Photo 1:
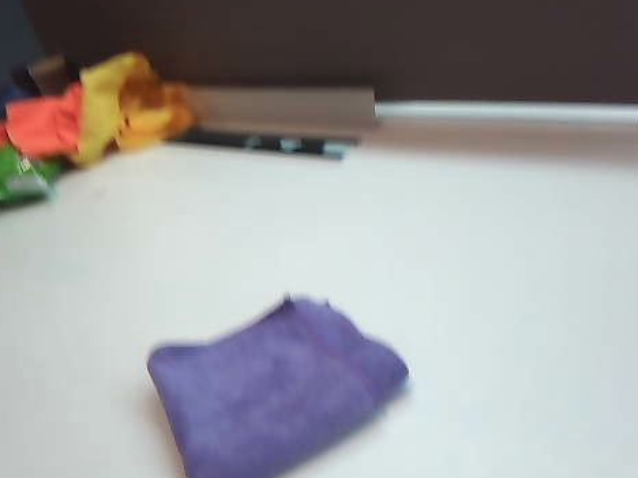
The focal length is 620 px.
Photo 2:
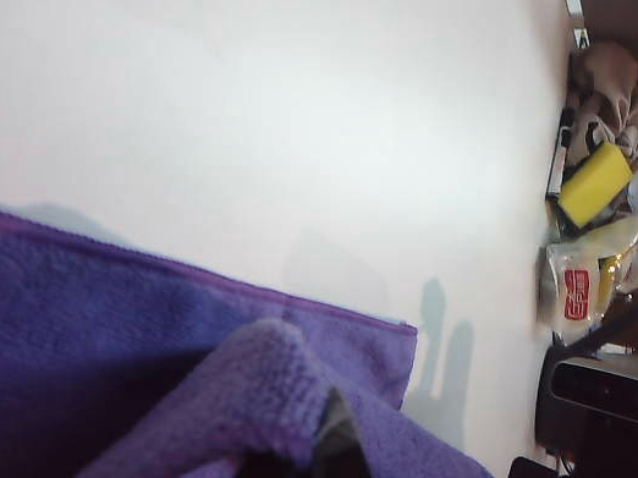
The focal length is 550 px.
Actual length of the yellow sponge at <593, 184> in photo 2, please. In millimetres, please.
Around 109 mm, longest side.
